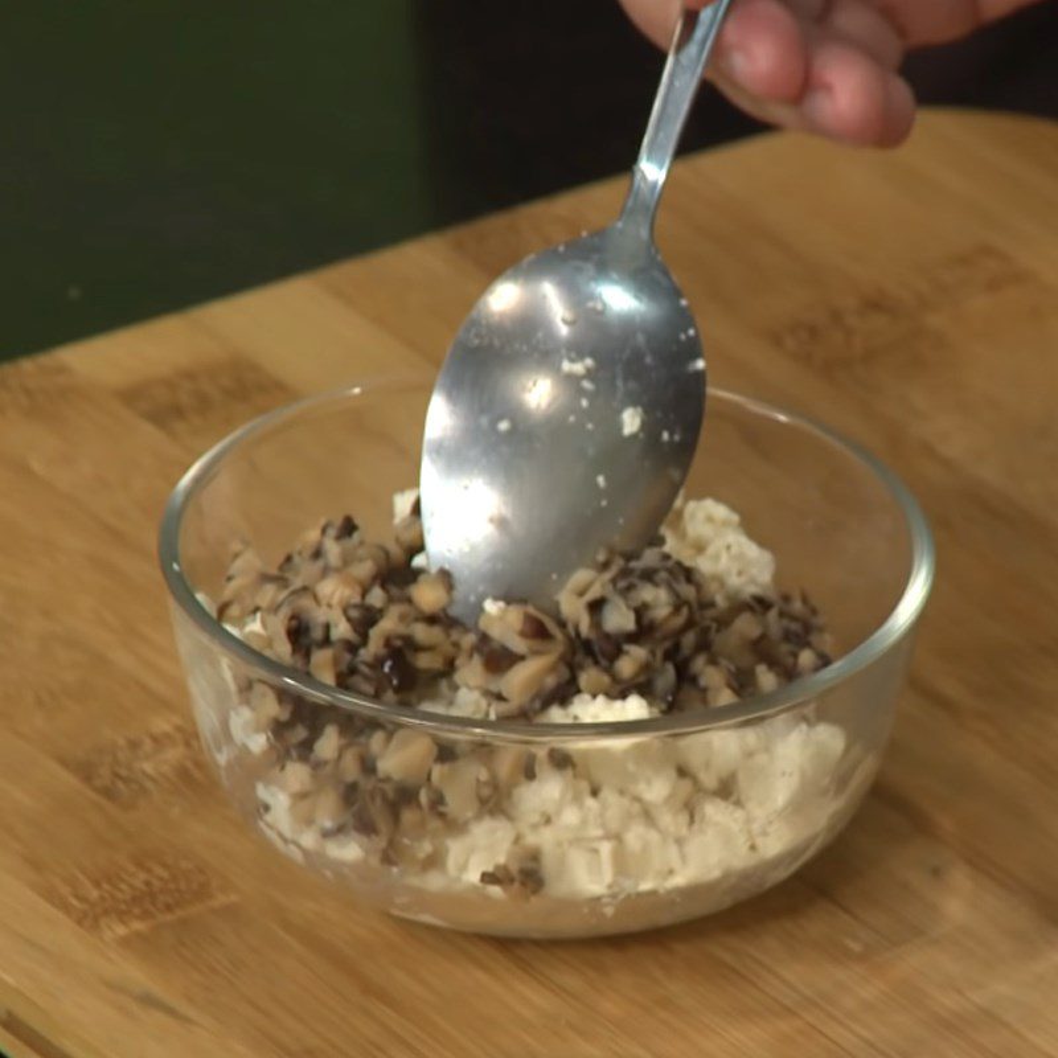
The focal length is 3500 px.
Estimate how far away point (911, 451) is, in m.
0.749
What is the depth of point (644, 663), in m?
0.597
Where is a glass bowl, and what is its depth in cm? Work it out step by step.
Position in the image: (552, 776)
Edges: (187, 676), (890, 702)
Apparent span = √((890 − 187)² + (702 − 676)²) = 703 px
Physical span ≈ 11.9 cm
Distance = focal length × physical span / apparent span = 3500 × 11.9 / 703 = 59.2 cm
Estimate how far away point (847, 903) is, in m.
0.614
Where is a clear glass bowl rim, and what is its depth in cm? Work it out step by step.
Position in the image: (512, 726)
Edges: (163, 573), (914, 615)
Apparent span = √((914 − 163)² + (615 − 573)²) = 752 px
Physical span ≈ 12.8 cm
Distance = focal length × physical span / apparent span = 3500 × 12.8 / 752 = 59.6 cm
